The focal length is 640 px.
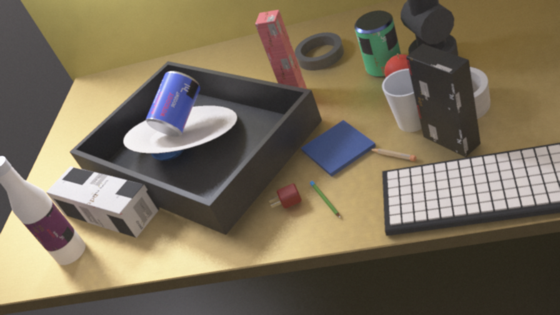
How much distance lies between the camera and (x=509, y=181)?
95.5 cm

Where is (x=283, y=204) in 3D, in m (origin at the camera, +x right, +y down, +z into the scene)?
(0.006, 0.079, 1.072)

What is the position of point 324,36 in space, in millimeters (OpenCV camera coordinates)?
(96, -262, 1392)

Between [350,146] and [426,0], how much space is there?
0.958ft

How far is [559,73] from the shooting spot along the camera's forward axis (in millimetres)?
1115

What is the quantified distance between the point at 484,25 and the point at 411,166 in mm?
413

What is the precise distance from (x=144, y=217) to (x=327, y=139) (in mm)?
358

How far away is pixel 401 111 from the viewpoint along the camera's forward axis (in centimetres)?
108.8

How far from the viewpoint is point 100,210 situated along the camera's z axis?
1.134m

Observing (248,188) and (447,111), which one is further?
(248,188)

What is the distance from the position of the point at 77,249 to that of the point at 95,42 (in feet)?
2.061

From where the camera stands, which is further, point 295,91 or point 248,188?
point 295,91

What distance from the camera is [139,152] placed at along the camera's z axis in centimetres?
132.6

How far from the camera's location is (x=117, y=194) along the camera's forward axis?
3.742 feet

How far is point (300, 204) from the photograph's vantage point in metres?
1.079

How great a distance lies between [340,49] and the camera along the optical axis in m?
1.349

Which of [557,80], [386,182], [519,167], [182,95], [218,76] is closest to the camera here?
[519,167]
